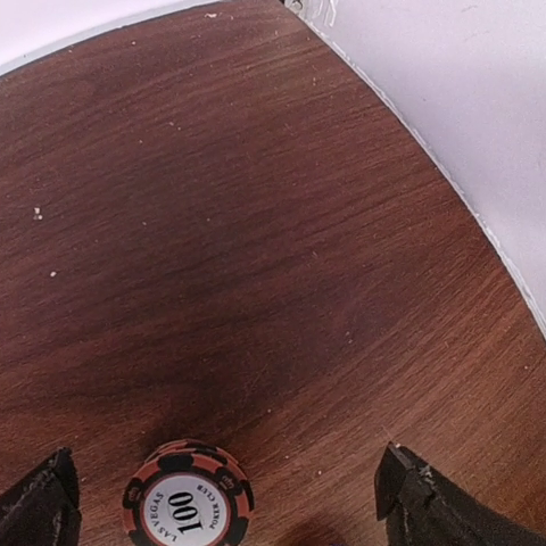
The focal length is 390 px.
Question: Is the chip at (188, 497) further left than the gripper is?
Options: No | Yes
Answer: Yes

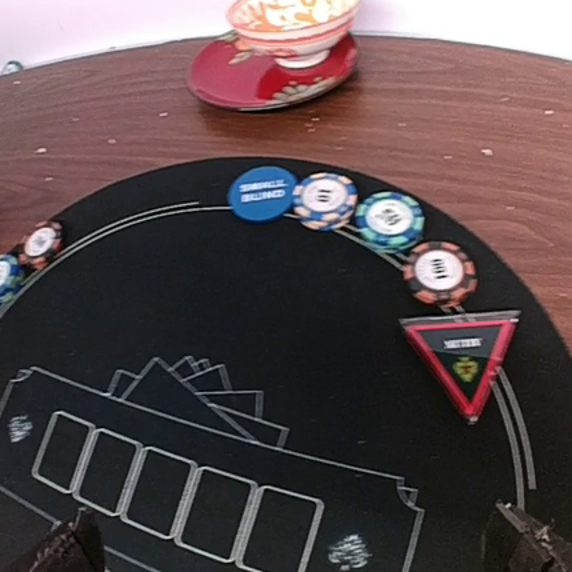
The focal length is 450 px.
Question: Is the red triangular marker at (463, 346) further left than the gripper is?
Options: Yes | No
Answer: No

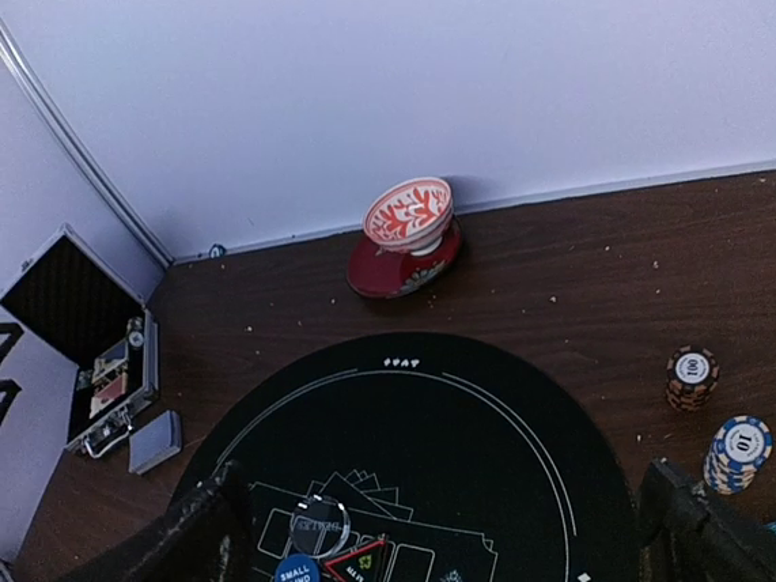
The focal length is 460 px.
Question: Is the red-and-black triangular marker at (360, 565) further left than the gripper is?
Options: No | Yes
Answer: Yes

